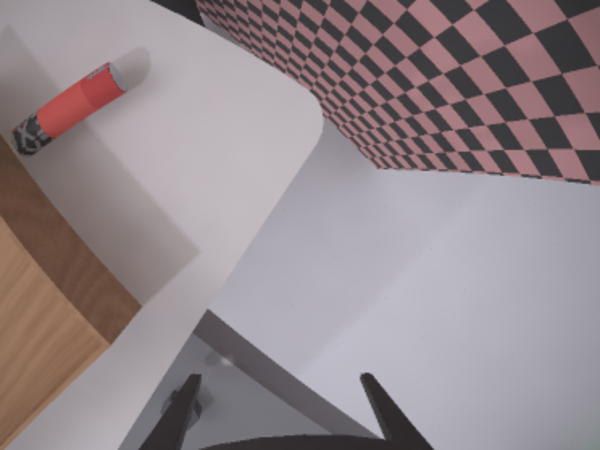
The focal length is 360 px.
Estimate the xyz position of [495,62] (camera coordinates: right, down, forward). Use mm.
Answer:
(156, -130, 235)

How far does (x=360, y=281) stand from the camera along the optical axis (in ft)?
2.922

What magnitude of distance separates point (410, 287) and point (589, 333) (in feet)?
2.918

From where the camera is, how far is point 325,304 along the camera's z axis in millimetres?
890

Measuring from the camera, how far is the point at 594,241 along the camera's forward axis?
0.967m

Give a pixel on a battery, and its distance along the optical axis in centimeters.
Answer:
[68, 108], 10.6 centimeters

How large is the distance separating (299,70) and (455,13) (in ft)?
1.511

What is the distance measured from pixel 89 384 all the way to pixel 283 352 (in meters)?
0.809

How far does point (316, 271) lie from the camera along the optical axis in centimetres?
87.5

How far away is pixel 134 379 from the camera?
139mm

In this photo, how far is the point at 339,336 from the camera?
91.0 cm

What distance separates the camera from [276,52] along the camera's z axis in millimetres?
646

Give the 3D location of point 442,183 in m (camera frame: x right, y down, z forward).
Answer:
(0.370, -0.111, 0.873)

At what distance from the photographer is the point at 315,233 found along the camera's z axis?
0.859 m
